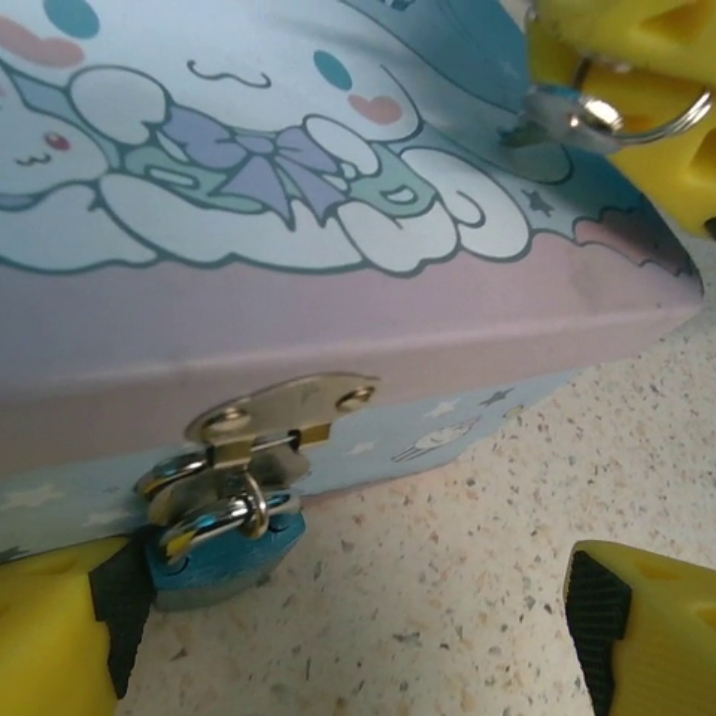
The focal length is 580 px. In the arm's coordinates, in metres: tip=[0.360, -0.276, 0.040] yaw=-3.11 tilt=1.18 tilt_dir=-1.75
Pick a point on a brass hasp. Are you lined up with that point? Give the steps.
Brass hasp: pixel (293, 409)
Where the gripper would land if it went straight down: (285, 610)
Error right in the image ≈ -0.024 m
Error up in the image ≈ 0.007 m
Image right, in the arm's axes = (cos(yaw), sin(yaw)) = (cos(-3.11), sin(-3.11)) = (-1.000, -0.032)
Image up, in the arm's axes = (-sin(yaw), cos(yaw)) = (0.032, -1.000)
Move = error right × image right + error up × image up = -0.024 × (-1.000, -0.032) + 0.007 × (0.032, -1.000) = (0.024, -0.006) m
Goal = tip + move = (0.360, -0.276) + (0.024, -0.006) = (0.384, -0.282) m
Length of the move = √(0.024² + (-0.006)²) = 0.025 m
Lined up (within 0.02 m)? 0.025 ≥ 0.02, so no
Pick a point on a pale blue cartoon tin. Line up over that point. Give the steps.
Pale blue cartoon tin: pixel (315, 179)
Where the gripper would land if it went straight down: (285, 610)
Error right in the image ≈ -0.029 m (measured parallel to the ground, though from here the point appears right of the landing spot)
Error up in the image ≈ 0.029 m
Image right, in the arm's axes = (cos(yaw), sin(yaw)) = (cos(-3.11), sin(-3.11)) = (-1.000, -0.032)
Image up, in the arm's axes = (-sin(yaw), cos(yaw)) = (0.032, -1.000)
Move = error right × image right + error up × image up = -0.029 × (-1.000, -0.032) + 0.029 × (0.032, -1.000) = (0.030, -0.028) m
Goal = tip + move = (0.360, -0.276) + (0.030, -0.028) = (0.390, -0.304) m
Length of the move = √(0.030² + (-0.028)²) = 0.041 m
Lined up before the move (within 0.02 m)? 0.041 ≥ 0.02, so no
